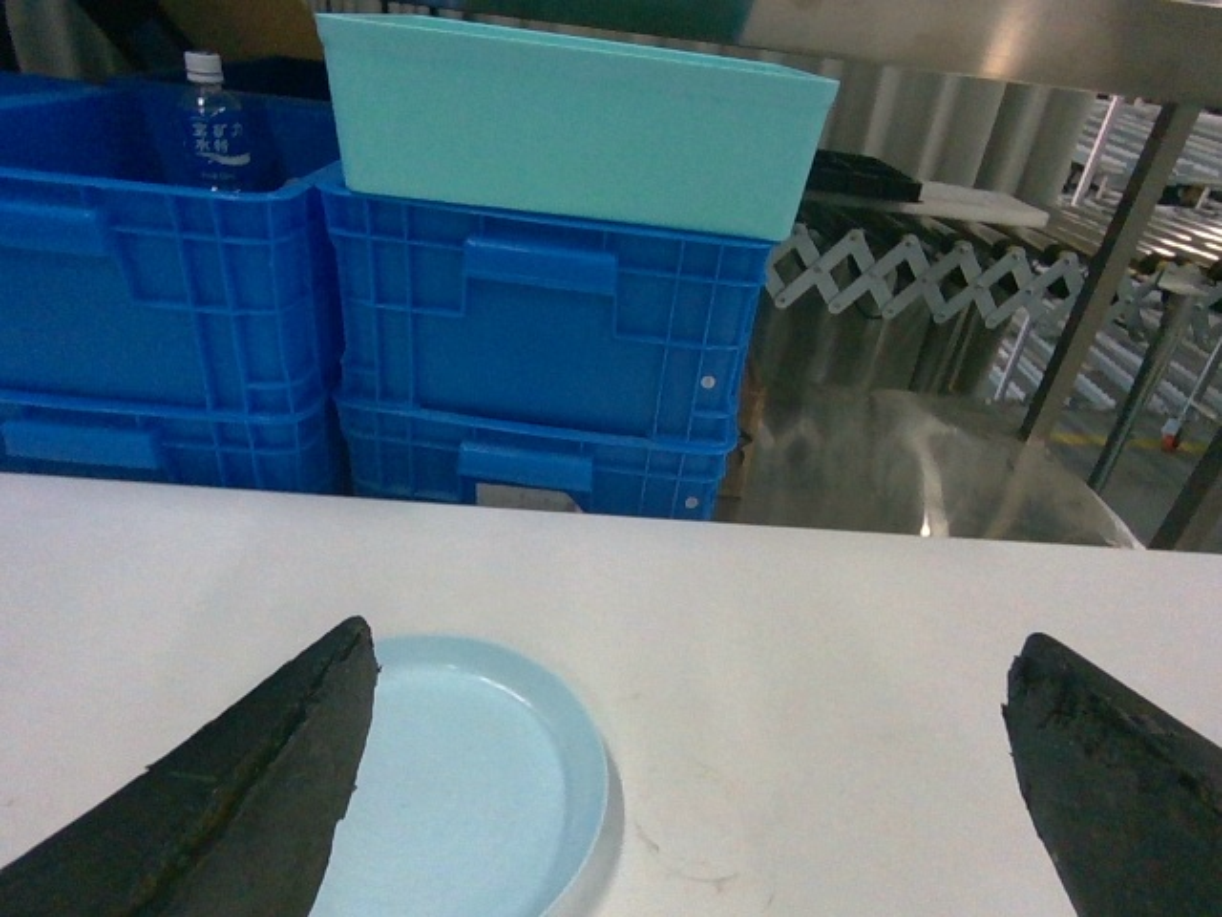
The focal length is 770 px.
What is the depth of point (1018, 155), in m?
1.90
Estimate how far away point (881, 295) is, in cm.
144.7
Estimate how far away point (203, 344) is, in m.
0.52
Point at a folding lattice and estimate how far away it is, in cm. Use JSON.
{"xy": [919, 277], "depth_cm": 143.3}
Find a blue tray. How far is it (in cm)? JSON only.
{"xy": [478, 784], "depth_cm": 36.6}
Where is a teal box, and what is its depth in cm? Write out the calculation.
Location: (573, 127)
Opposite edges: (332, 97), (812, 157)
Size in pixels = sqrt((812 - 332)^2 + (157 - 97)^2) = 484 px
Physical size ≈ 29.8 cm
Distance = focal length * physical size / size in pixels = 770 * 29.8 / 484 = 47.4 cm
